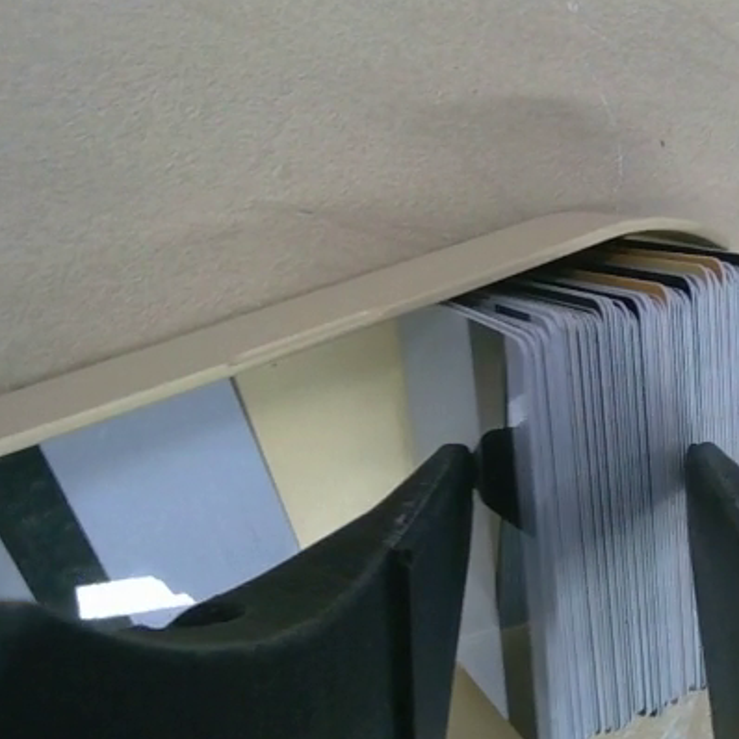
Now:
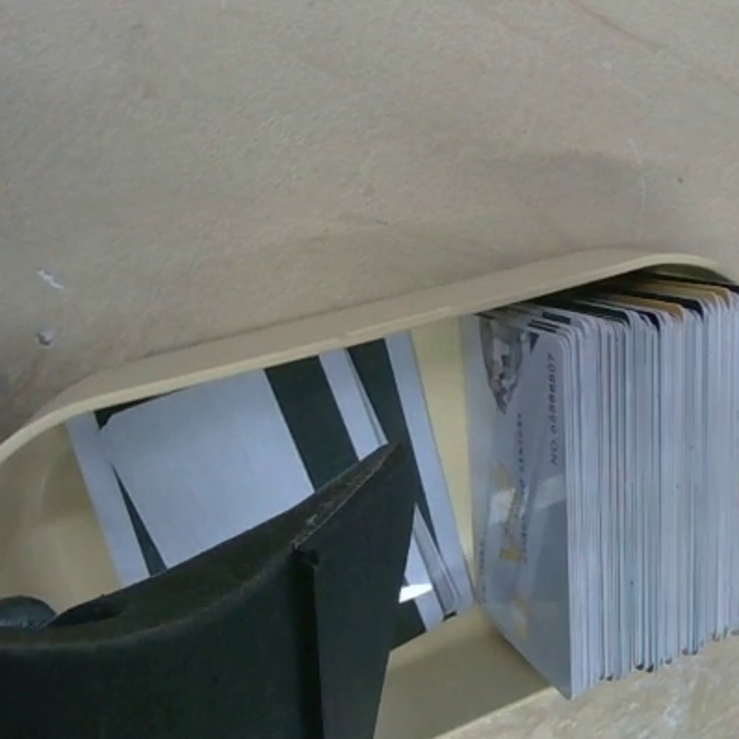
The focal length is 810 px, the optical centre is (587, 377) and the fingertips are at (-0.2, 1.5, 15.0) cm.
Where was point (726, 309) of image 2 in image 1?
[719, 285]
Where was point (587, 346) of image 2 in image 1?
[552, 347]
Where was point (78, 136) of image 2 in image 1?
out of view
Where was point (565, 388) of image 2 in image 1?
[530, 398]
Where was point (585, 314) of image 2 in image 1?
[549, 306]
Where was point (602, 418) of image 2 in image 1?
[576, 429]
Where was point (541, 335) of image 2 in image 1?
[498, 333]
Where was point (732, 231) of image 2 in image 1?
[722, 201]
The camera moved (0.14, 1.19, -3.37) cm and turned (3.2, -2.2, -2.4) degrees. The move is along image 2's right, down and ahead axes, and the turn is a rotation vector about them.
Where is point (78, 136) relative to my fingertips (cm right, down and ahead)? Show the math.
In image 1: out of view, so can't triangulate
Estimated depth ≈ 17.3 cm
Right of the camera = (x − centre x) × depth / focal length = (78 − 587) × 17.3 / 810 = -10.9 cm
Down from the camera = (y − centre y) × depth / focal length = (136 − 377) × 17.3 / 810 = -5.1 cm
From the fingertips = (right, down, depth) − fingertips = (-10.9, -5.1, 17.3) − (-0.2, 1.5, 15.0) = (-10.7, -6.6, 2.3) cm
Between the fingers? no
